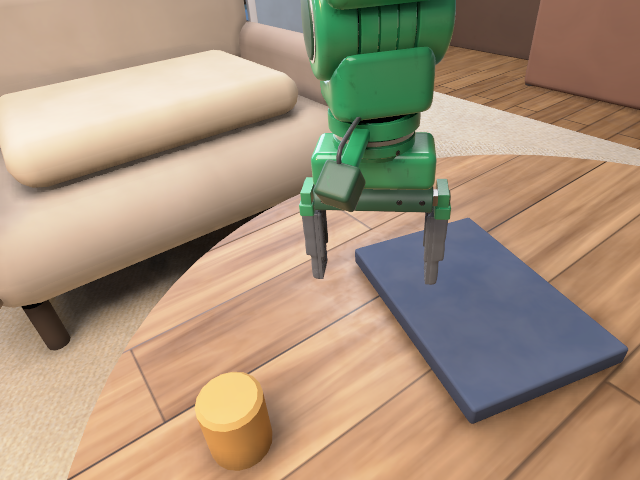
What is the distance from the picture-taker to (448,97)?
2618mm

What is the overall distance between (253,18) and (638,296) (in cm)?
383.3

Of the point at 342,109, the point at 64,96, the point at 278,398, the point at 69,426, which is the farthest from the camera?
the point at 64,96

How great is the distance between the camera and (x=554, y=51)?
254.0cm

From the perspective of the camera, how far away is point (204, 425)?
0.428 metres

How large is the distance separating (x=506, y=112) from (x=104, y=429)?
2.418 metres

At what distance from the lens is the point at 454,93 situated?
2733 mm

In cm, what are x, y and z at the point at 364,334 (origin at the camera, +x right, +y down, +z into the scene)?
(6.1, 13.0, 60.6)

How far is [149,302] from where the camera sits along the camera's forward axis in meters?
1.336

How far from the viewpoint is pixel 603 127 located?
218.4 centimetres

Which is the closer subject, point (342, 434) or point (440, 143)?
point (342, 434)

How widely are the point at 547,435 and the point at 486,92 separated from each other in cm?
261.9

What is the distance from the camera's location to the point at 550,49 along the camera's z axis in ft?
8.379

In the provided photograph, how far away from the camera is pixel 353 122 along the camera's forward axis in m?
0.288

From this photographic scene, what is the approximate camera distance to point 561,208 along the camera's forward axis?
2.696ft

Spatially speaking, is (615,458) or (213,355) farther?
(213,355)

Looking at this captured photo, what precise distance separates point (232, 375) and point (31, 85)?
1.514 meters

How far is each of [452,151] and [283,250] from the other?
1.490 metres

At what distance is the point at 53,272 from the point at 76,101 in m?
0.537

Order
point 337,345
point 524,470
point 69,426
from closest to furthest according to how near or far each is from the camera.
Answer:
point 524,470, point 337,345, point 69,426

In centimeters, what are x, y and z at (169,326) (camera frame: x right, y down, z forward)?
(-22.0, 12.7, 64.3)

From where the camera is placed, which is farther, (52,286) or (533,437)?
(52,286)

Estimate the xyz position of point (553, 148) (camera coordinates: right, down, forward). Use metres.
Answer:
(1.056, -0.414, 1.987)
